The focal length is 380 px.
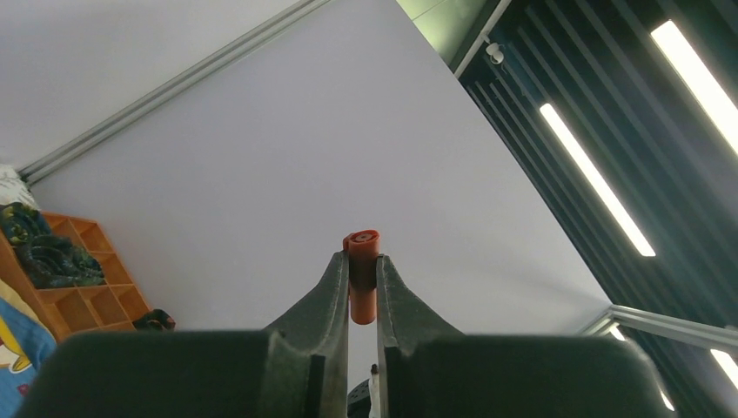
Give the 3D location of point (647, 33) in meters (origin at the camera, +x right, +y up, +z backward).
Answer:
(1.130, 0.730, -1.508)

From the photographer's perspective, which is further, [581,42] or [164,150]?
[581,42]

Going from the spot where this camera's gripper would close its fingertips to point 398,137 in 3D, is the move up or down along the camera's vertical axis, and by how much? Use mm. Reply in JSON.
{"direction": "up", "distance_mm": 199}

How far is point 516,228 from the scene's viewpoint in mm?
885

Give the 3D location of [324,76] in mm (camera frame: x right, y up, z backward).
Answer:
(-112, 327, -896)

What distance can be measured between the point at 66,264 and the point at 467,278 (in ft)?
2.613

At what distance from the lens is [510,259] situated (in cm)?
88.0

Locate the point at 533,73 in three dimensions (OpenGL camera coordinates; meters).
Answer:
(0.978, 0.839, -2.241)

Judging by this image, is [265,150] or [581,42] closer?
[265,150]

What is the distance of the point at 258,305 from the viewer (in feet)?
2.805

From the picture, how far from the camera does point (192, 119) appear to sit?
87.9 centimetres

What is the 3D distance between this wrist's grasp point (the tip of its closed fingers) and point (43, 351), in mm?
641

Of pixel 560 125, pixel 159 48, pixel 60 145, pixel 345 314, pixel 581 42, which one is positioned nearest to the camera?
pixel 345 314

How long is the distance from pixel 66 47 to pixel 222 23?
287mm

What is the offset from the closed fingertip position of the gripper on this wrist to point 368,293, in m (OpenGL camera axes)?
(0.001, -0.010, 0.017)

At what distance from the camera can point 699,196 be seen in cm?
175.7

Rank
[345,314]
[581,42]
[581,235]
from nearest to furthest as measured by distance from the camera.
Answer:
[345,314] → [581,42] → [581,235]

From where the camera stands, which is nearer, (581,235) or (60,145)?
(60,145)

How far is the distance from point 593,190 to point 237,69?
2259 mm

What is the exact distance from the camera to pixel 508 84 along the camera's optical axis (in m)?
2.476

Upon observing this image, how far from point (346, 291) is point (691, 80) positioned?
1.916 m

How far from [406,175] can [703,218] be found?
179.6 centimetres

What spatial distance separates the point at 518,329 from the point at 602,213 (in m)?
1.919

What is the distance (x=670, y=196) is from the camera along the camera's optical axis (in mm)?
1897

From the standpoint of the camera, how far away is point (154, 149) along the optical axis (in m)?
0.868

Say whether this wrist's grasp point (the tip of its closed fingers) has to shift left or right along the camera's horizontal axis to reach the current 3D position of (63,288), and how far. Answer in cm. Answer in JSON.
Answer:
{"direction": "left", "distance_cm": 51.3}

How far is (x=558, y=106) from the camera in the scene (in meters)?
2.260
